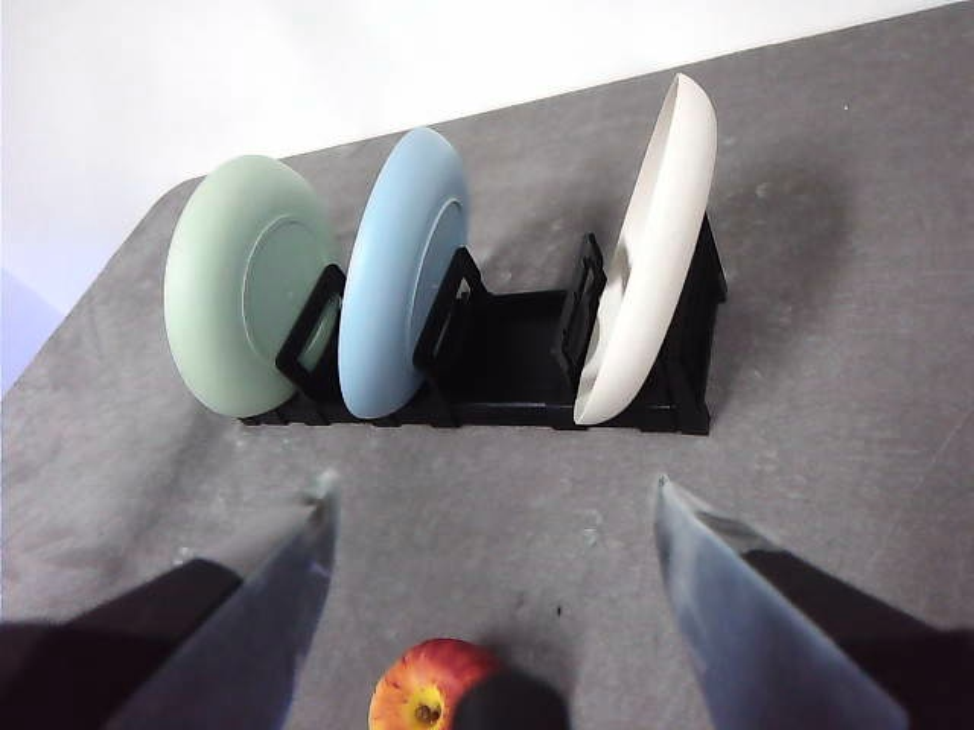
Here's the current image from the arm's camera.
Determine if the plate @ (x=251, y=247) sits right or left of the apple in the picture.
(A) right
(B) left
B
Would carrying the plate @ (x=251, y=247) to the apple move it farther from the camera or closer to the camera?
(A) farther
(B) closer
B
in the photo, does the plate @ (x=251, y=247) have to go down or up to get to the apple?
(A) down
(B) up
A
